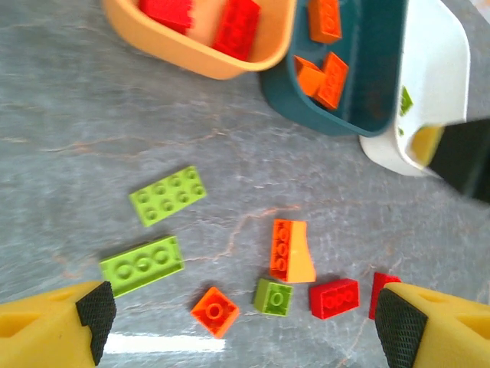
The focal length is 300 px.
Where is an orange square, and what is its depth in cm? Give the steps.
Pixel: (214, 310)
Edge pixels: (201, 299), (230, 325)
Size in the image = sqrt((230 - 201)^2 + (325 - 299)^2) = 39 px
Real size: about 3.7 cm
Depth = focal length * real size / size in the image = 300 * 3.7 / 39 = 28.5 cm
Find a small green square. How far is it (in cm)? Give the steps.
Pixel: (273, 297)
Edge pixels: (254, 293), (290, 302)
Size in the image = sqrt((290 - 254)^2 + (302 - 293)^2) = 37 px
Real size: about 3.9 cm
Depth = focal length * real size / size in the image = 300 * 3.9 / 37 = 31.6 cm
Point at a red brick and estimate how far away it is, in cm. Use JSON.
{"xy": [335, 297], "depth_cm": 35.5}
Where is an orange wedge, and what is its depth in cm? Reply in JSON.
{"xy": [291, 251], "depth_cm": 30.8}
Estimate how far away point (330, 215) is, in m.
0.38
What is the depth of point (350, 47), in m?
0.41
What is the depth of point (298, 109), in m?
0.30
